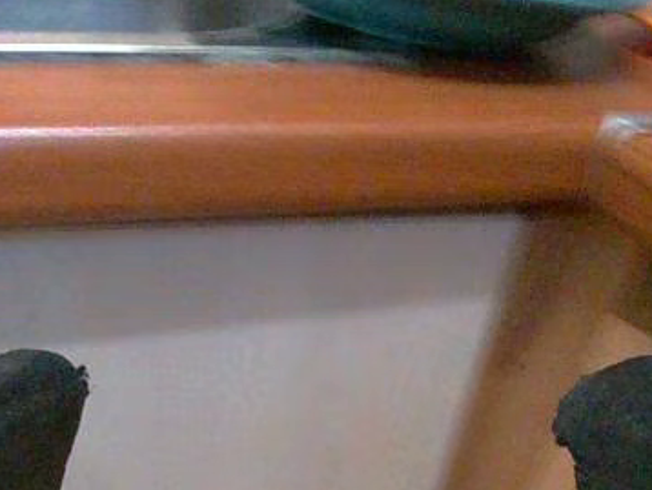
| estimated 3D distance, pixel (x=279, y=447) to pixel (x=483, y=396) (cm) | 11.4 |
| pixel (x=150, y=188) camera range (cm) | 24.9 |
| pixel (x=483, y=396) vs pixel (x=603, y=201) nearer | pixel (x=603, y=201) |
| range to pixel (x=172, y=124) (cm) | 24.7 |
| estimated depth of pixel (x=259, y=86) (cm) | 28.4 |
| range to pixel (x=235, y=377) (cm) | 33.8 |
